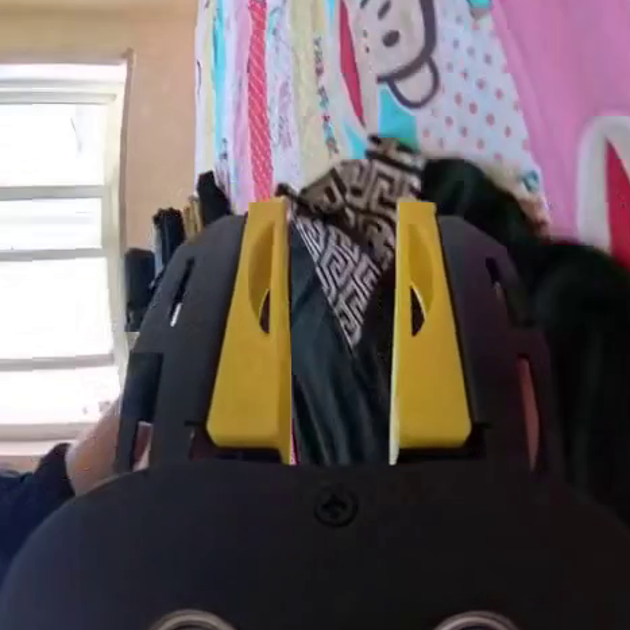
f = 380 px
the point at (574, 333) distance from lens (inches) = 7.4
closer to camera (the point at (239, 161) vs the point at (119, 74)) = point at (239, 161)
distance from the point at (172, 61) to the point at (614, 263) (inches) = 70.7
